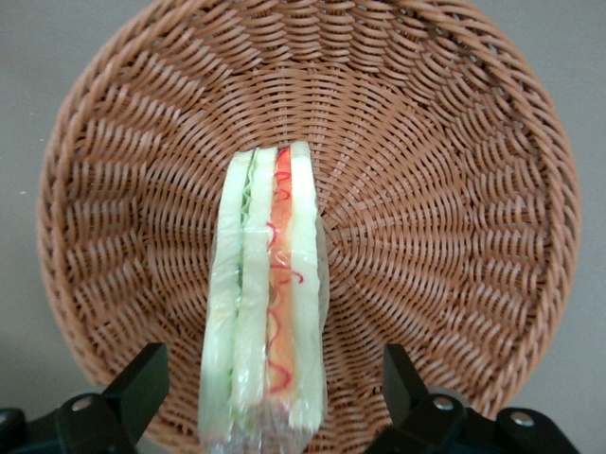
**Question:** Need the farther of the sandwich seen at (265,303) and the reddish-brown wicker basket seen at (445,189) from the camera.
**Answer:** reddish-brown wicker basket

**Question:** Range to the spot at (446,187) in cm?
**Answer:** 23.1

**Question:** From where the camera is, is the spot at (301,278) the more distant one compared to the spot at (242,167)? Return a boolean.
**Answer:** false

